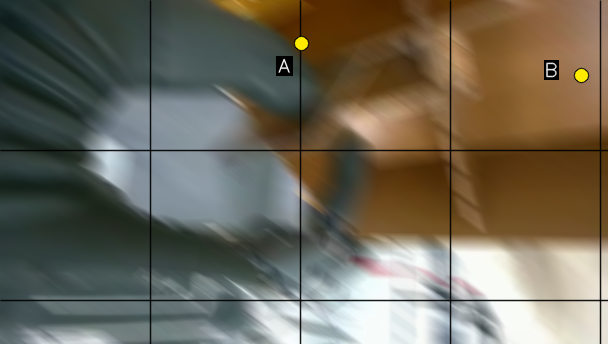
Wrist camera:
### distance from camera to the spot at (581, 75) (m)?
0.151 m

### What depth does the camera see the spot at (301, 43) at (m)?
0.151 m

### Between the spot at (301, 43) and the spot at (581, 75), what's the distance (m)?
0.138 m

